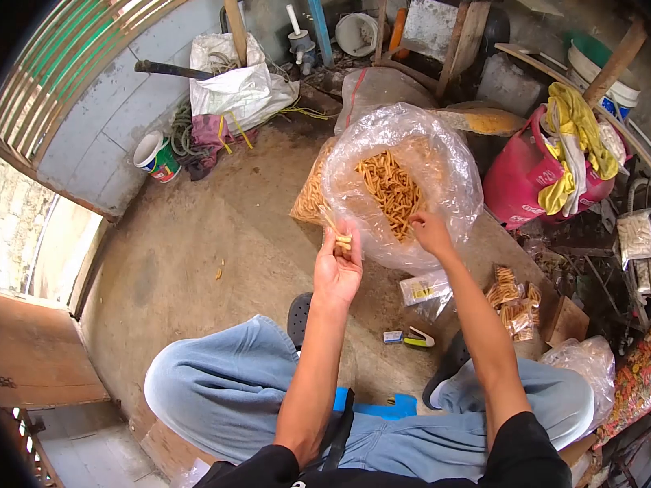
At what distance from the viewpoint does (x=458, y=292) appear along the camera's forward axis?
0.390 meters

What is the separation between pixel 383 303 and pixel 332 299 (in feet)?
1.281

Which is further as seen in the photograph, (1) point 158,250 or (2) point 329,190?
(1) point 158,250

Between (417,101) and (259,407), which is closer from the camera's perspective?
(259,407)

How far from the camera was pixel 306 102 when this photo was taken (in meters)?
0.938

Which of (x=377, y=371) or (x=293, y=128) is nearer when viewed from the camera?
(x=377, y=371)

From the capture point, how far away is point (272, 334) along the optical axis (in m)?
0.499

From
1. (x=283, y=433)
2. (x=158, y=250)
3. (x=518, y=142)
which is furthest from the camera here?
(x=158, y=250)

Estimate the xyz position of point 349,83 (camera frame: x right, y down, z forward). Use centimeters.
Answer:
(7.1, -55.1, 72.6)

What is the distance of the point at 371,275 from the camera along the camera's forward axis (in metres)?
0.717

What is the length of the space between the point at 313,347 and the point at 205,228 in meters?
0.711

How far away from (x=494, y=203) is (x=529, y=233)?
227 millimetres

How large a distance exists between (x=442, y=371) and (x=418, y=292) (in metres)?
0.243

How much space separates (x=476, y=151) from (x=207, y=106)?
98.7cm

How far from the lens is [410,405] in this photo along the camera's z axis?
1.848 feet

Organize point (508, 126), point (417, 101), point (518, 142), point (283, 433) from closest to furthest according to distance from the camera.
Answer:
point (283, 433), point (518, 142), point (508, 126), point (417, 101)

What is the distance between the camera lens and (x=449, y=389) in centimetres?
47.2

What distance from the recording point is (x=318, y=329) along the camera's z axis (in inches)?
13.59

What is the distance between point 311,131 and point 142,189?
34.69 inches

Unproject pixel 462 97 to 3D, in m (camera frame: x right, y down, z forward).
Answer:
(0.590, -0.664, 0.843)

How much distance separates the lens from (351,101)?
2.428ft

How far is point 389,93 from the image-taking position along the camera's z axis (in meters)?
0.702

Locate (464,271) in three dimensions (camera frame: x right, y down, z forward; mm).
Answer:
(244, 47, 391)
